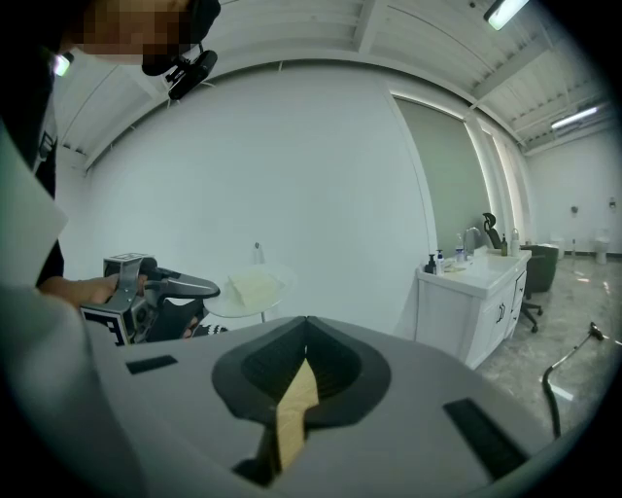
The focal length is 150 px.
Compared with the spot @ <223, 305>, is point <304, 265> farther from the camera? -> yes
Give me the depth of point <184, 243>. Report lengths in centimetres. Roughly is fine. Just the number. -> 80
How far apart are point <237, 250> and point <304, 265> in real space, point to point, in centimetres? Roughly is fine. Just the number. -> 41
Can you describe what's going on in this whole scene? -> A wide, fisheye view shows a bright white room with a person on the left, their face blurred, whose hand is on a grey and black handheld device. A small round table with something pale on it stands near the wall, and a white vanity with bottles and a large mirror is on the right. Further back are an office chair and a shiny grey floor under strip lights.
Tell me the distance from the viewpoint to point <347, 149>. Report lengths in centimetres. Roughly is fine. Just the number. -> 84
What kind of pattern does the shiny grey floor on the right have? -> Marble-like veining
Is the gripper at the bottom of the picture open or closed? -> It looks closed, or nearly so
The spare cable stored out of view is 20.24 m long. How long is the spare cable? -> 20.24 m
